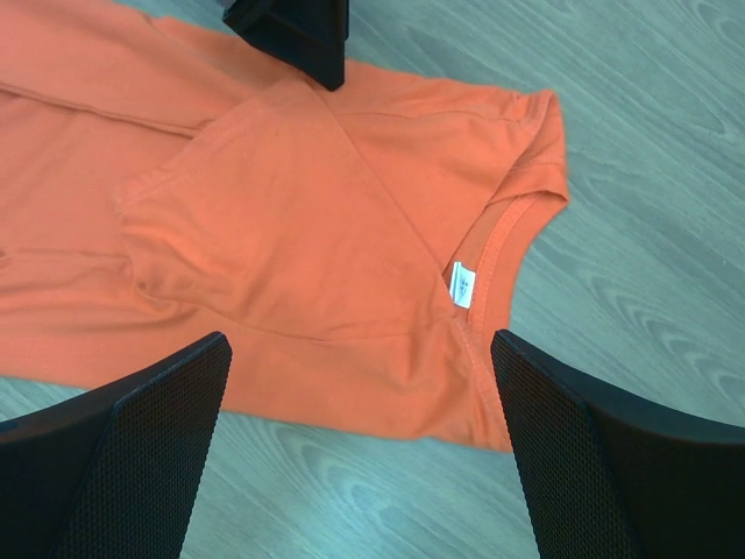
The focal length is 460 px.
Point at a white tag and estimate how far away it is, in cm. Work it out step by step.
Position in the image: (463, 278)
Edge pixels: (459, 305), (465, 267)
Apparent span = sqrt((465 - 459)^2 + (305 - 267)^2) = 38 px
True span: about 2.7 cm
Depth = focal length * true span / apparent span = 460 * 2.7 / 38 = 32.7 cm
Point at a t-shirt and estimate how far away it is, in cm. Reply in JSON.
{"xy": [194, 191], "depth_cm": 31.0}
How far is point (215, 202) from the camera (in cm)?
31.0
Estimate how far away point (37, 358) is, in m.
0.29
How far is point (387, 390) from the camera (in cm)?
30.6
